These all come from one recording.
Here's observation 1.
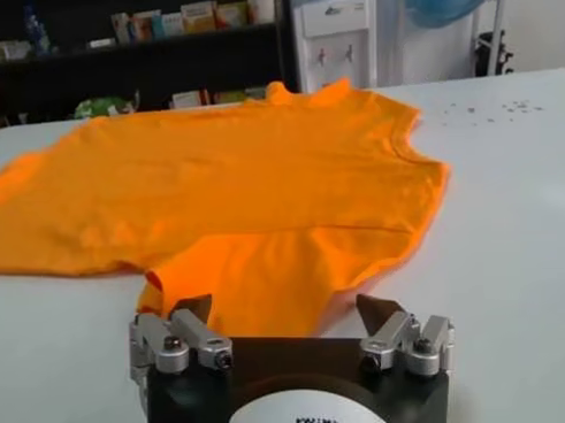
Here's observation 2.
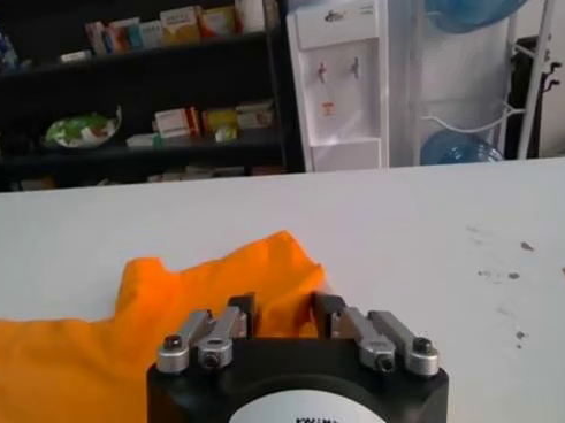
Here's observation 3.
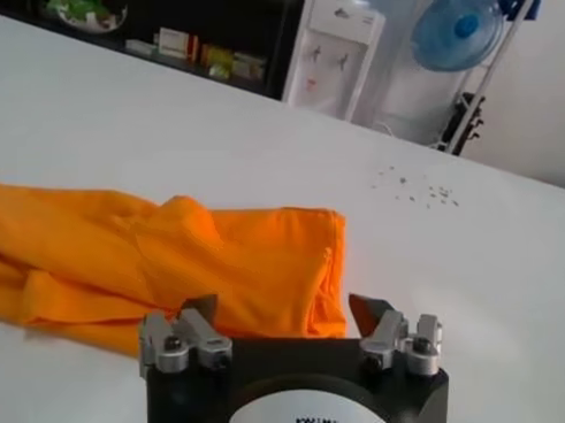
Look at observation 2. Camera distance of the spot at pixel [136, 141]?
1.6 m.
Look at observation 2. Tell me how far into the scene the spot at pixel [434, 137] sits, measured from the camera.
1.4 m.
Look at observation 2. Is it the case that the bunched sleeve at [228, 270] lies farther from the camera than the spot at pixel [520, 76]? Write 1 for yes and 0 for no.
0
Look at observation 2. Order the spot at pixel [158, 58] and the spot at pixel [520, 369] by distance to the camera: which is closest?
The spot at pixel [520, 369].
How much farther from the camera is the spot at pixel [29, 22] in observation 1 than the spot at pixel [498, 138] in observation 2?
0.3 m.
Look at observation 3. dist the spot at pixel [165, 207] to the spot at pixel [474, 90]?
1.8 m.
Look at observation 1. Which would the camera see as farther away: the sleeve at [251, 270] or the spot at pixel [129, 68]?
The spot at pixel [129, 68].
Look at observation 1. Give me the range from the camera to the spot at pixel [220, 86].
1.9 m.
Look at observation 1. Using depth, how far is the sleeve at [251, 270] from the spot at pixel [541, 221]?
0.2 m.
